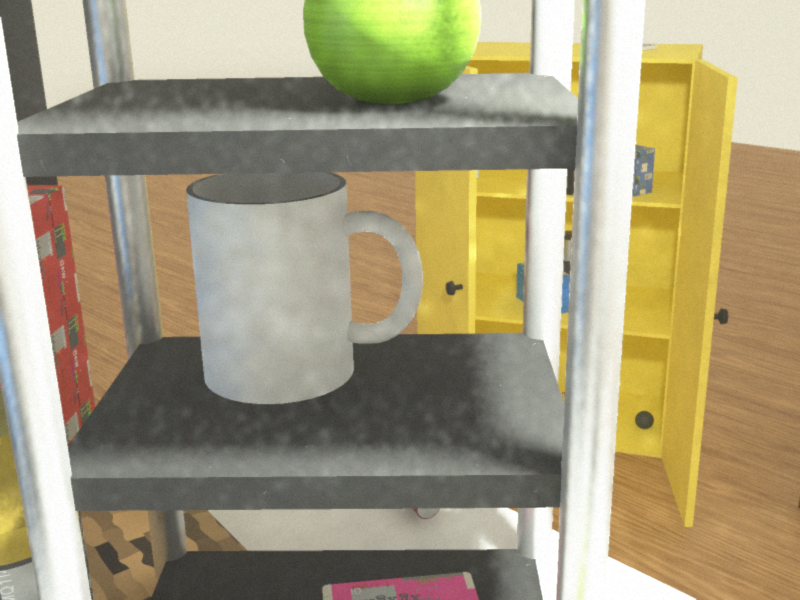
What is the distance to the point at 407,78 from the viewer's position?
1.199ft

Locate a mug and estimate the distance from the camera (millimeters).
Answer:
[285,283], 434 millimeters

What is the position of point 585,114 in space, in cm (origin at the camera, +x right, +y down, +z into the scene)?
(6.4, -6.4, 33.2)

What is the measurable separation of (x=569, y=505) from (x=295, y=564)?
0.237m

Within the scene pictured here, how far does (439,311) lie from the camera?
6.222ft

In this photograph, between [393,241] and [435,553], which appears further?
[435,553]

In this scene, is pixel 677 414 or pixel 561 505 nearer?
pixel 561 505

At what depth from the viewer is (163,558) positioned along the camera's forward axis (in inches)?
22.57

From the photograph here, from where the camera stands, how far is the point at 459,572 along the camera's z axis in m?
0.558

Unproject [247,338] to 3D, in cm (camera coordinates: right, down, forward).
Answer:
(-7.1, 1.8, 44.2)

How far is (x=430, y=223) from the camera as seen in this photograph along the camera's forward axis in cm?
187.5

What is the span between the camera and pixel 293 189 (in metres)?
0.490

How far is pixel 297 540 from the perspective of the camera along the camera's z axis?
61.9 cm

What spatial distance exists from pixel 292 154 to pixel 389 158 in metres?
0.035

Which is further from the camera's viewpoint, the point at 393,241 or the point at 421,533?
the point at 421,533

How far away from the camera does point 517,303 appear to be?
2.051 m

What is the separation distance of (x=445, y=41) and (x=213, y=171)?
0.100 m

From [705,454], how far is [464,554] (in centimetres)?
152.3
